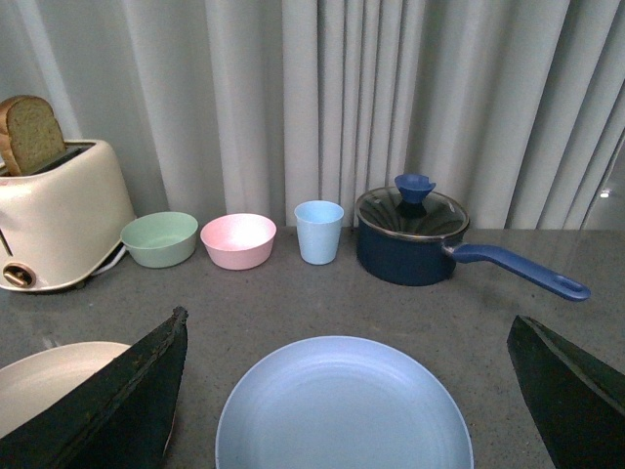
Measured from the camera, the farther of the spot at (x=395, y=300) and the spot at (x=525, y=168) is the spot at (x=525, y=168).
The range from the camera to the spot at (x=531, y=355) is 90 mm.
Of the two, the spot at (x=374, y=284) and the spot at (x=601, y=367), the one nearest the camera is the spot at (x=601, y=367).
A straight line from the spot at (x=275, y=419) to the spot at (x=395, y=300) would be 241 mm long.
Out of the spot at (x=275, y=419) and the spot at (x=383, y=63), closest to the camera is the spot at (x=275, y=419).
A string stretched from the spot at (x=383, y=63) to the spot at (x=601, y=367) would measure 562 mm.
